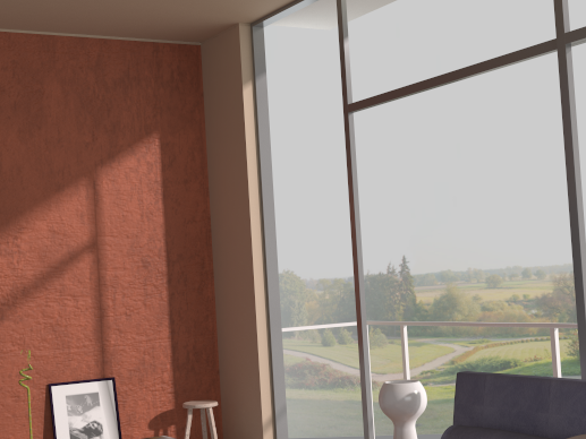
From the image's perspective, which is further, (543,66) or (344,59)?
(543,66)

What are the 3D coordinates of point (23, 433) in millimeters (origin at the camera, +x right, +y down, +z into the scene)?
(-1734, 1381, 6359)

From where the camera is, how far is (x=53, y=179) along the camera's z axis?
6.61m

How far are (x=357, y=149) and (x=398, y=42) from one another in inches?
105

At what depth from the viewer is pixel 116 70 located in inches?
272

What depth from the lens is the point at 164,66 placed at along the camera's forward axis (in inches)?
280

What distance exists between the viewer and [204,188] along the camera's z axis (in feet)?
23.6

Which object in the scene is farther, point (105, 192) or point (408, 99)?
point (408, 99)

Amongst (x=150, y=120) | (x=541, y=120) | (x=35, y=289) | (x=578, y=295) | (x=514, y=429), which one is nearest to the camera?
(x=514, y=429)

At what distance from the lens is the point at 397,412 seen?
15.1 feet

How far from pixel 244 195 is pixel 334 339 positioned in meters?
17.1

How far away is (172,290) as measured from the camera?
7.00m

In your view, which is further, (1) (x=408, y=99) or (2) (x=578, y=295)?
(1) (x=408, y=99)

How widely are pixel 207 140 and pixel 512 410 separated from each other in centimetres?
364

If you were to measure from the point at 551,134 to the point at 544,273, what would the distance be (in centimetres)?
315

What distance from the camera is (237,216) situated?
686cm

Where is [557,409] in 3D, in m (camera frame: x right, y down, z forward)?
(1.03, 0.74, 3.99)

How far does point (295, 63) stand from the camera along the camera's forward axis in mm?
23966

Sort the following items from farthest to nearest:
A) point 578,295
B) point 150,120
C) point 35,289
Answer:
point 150,120
point 35,289
point 578,295

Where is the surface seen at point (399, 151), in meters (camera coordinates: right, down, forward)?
(2.46, -1.59, 23.52)

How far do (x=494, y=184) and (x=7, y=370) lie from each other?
59.4 ft

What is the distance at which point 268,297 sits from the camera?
22.0 ft

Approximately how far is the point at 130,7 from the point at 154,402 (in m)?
2.66
